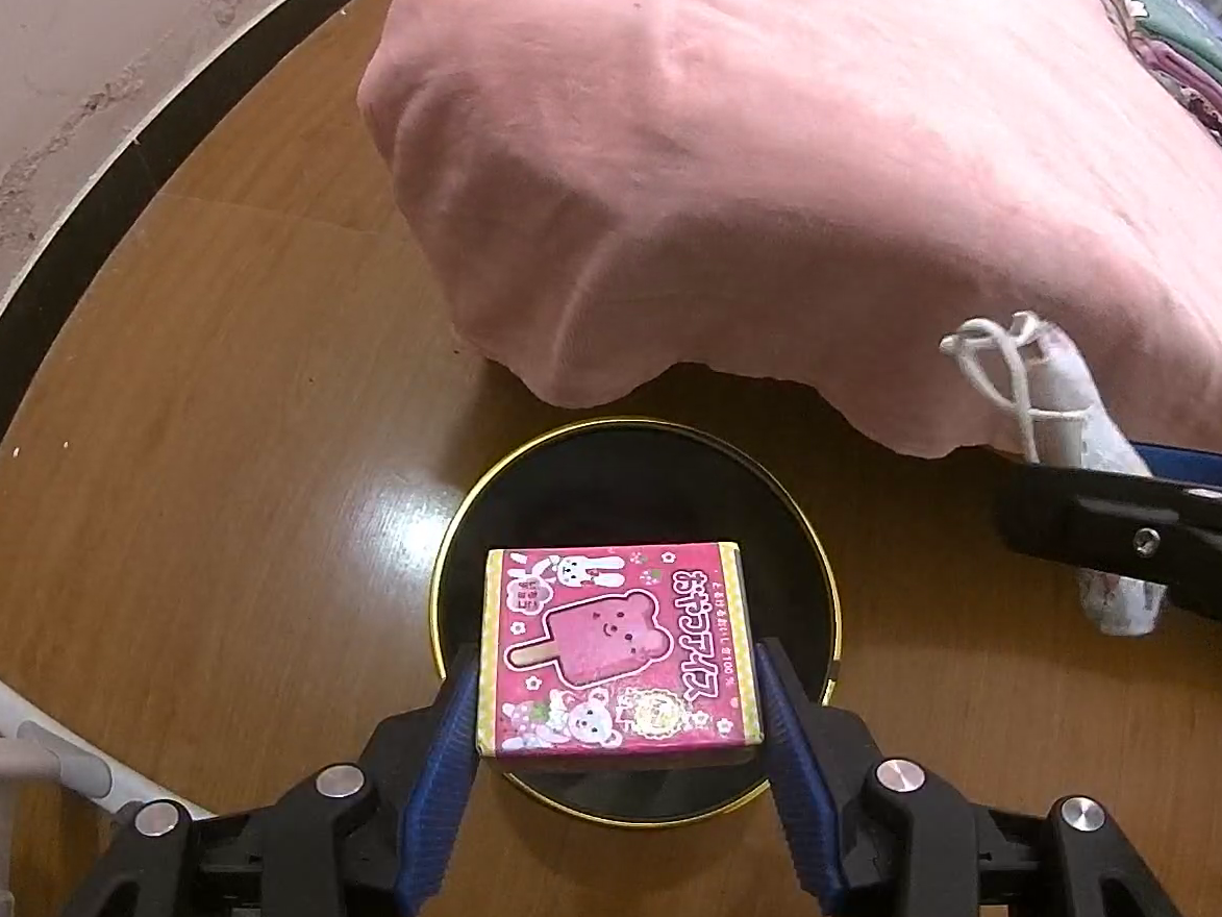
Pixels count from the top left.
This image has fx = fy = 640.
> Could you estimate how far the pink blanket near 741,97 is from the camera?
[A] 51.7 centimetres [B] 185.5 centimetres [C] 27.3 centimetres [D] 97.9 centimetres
[C] 27.3 centimetres
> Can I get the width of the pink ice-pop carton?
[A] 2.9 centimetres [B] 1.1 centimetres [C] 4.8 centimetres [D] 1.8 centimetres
[C] 4.8 centimetres
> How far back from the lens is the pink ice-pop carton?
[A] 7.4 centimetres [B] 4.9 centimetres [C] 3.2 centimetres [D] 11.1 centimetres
[D] 11.1 centimetres
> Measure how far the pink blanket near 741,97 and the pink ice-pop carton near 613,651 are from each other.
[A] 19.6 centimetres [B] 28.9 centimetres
[B] 28.9 centimetres
